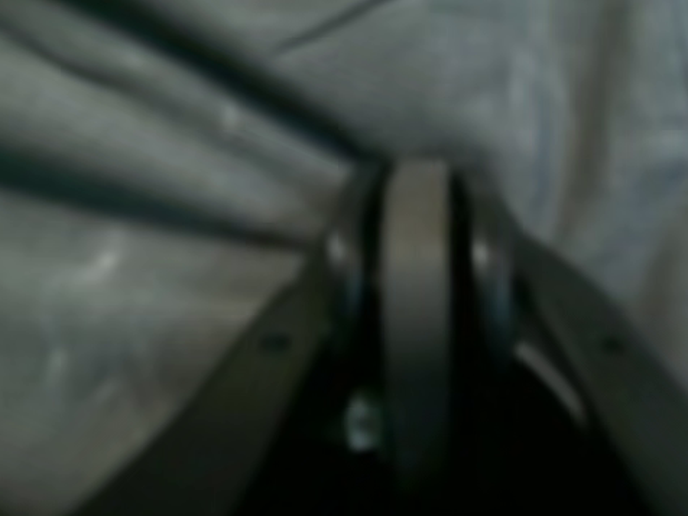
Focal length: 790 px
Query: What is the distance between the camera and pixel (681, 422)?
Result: It's 0.069 m away.
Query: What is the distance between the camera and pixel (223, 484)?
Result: It's 0.065 m away.
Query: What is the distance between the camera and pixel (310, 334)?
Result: It's 0.087 m away.
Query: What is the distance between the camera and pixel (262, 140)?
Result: It's 0.124 m away.
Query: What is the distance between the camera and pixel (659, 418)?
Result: It's 0.069 m away.
